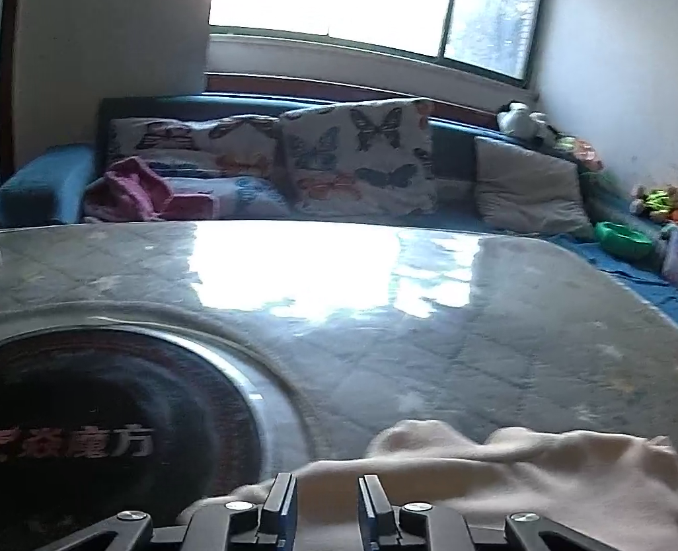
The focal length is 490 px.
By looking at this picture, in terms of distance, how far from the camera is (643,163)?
2219mm

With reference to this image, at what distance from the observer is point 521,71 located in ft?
9.877

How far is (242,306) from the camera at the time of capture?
37.7 centimetres

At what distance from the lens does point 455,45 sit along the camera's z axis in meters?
2.833

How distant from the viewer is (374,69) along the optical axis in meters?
2.616

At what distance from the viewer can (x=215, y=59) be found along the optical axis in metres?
2.325

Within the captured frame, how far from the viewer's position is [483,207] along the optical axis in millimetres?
2127

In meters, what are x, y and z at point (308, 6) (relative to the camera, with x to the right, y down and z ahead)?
(-0.157, -1.553, 2.502)

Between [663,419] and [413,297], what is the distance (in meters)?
0.242

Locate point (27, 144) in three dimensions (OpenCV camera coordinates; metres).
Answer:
(-1.235, -0.591, 1.656)

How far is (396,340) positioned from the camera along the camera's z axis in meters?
0.362

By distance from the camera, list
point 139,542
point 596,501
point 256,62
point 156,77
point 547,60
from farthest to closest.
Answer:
point 547,60, point 256,62, point 156,77, point 596,501, point 139,542

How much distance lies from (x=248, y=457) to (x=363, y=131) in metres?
1.778

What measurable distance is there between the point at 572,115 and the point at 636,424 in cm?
292.0

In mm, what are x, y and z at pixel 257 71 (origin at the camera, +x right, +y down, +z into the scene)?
(-414, -1090, 2418)

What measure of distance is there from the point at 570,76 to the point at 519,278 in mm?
2801

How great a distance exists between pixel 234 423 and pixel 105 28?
6.317ft

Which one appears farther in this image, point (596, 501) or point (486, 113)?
point (486, 113)

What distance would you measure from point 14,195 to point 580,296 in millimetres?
1223

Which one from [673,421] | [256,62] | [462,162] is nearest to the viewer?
[673,421]

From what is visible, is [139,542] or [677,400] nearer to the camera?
[139,542]

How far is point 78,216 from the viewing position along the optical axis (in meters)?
1.252

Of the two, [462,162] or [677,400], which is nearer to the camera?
[677,400]
